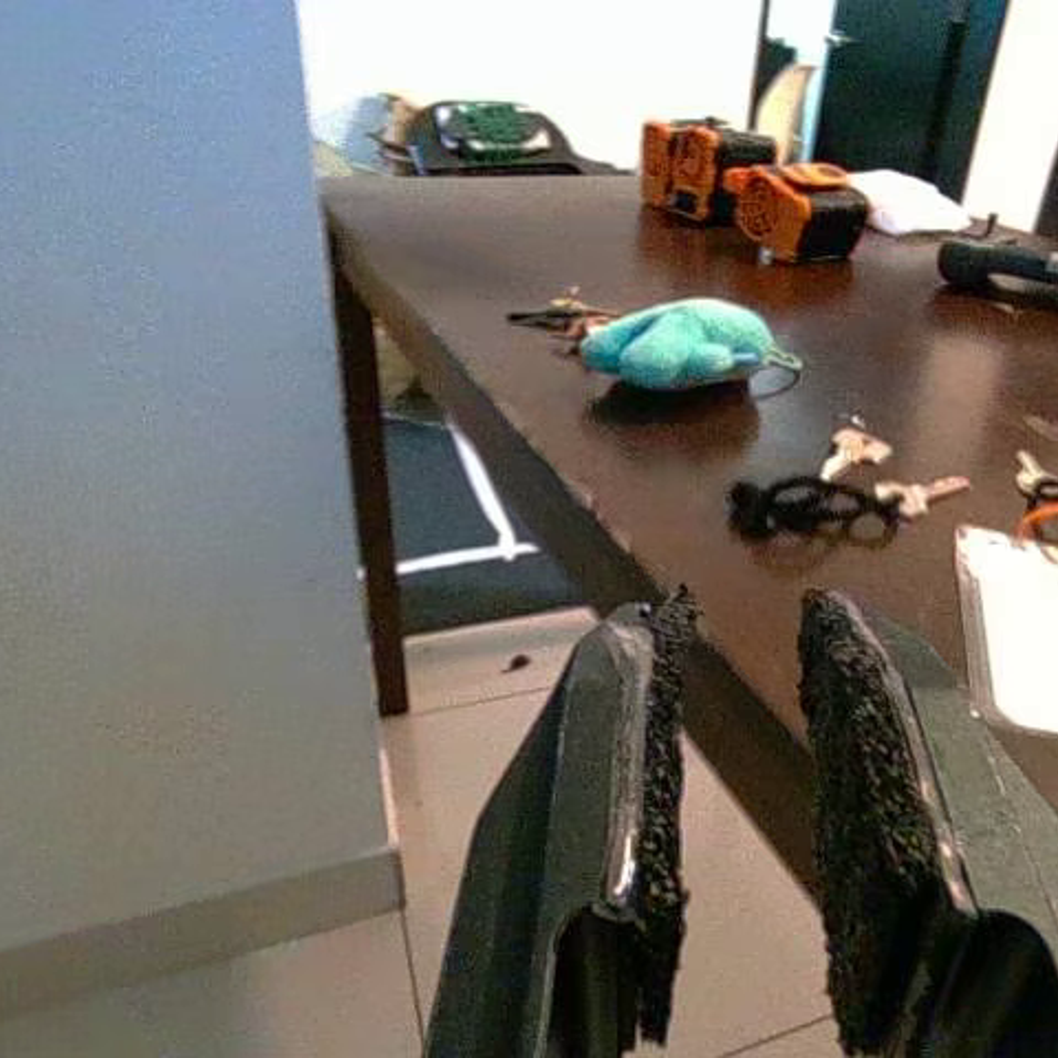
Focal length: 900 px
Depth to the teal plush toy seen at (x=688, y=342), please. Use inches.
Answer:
around 18.0 inches
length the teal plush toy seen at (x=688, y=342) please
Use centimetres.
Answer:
around 10.0 centimetres
